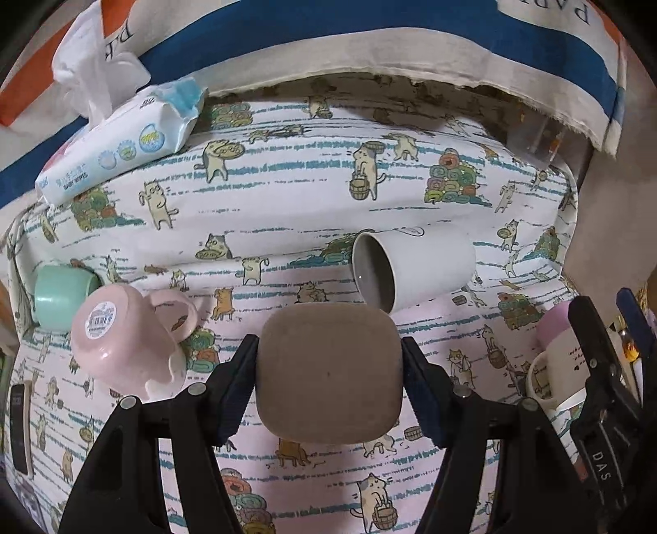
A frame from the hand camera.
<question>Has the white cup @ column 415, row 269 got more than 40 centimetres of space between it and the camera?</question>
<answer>No</answer>
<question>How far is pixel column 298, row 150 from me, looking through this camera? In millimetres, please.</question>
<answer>195 millimetres or so.</answer>
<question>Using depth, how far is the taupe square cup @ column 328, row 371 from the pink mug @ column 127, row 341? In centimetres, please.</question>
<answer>roughly 14 centimetres</answer>
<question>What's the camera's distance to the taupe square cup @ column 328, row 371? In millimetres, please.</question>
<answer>Depth: 93 millimetres.</answer>
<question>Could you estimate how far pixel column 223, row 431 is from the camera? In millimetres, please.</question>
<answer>The camera is 63 millimetres from pixel column 223, row 431.</answer>
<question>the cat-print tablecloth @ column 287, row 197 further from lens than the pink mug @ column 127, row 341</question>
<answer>Yes</answer>
